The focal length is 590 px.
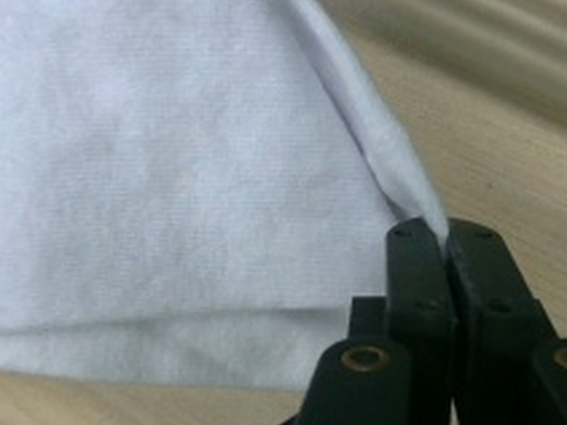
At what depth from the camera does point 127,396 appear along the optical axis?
0.156 metres

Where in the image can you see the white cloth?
[127, 151]

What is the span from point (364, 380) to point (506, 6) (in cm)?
10.3

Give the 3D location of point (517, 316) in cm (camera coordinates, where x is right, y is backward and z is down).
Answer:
(3.0, -7.0, 1.3)

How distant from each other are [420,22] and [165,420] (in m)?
0.116

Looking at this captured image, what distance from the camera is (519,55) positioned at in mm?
128

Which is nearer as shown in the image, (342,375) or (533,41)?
(342,375)

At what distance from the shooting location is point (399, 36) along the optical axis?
0.138 m

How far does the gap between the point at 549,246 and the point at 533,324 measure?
0.060 m

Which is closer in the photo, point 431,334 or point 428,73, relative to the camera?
point 431,334

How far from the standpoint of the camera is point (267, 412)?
0.131 metres

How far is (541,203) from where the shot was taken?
0.407 feet

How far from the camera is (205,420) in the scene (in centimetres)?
14.4

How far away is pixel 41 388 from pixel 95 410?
17 mm

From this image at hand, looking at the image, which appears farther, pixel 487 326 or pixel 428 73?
pixel 428 73

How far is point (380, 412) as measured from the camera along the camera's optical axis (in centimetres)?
6.0

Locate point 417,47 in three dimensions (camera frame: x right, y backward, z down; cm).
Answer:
(3.2, -13.7, -3.9)

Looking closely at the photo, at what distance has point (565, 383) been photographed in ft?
0.201
